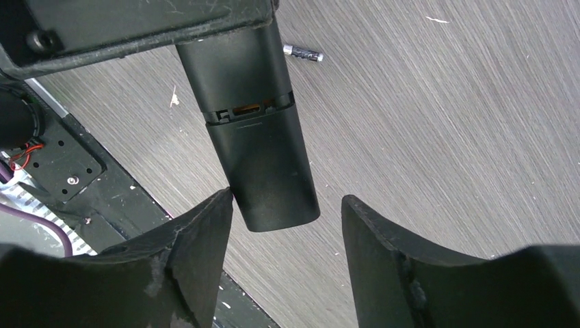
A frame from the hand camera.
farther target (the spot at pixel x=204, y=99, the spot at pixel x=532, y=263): the spot at pixel x=204, y=99
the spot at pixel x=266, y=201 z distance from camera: 14.2 centimetres
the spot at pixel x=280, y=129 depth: 12.6 centimetres
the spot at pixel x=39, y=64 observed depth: 8.8 centimetres
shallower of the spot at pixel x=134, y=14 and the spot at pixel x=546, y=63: the spot at pixel x=134, y=14
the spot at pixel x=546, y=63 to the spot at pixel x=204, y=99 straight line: 39.1 centimetres
